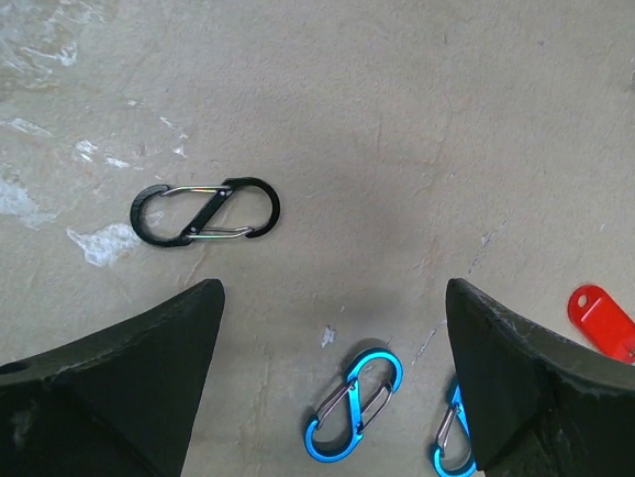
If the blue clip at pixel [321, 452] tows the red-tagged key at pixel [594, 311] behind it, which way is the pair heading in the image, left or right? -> left
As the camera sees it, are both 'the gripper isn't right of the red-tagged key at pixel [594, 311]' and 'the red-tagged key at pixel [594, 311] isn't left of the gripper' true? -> yes
